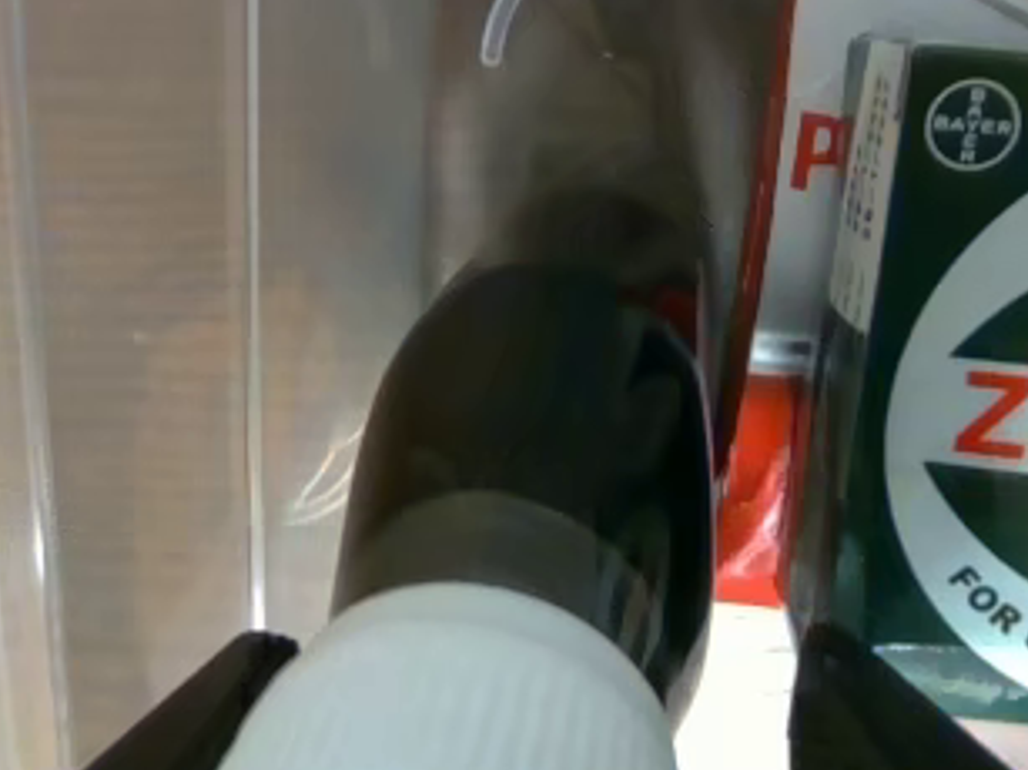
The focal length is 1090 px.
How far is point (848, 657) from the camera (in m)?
0.085
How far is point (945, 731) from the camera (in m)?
0.072
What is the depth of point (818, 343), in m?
0.114
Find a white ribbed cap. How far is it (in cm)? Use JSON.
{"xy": [447, 768], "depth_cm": 5.9}
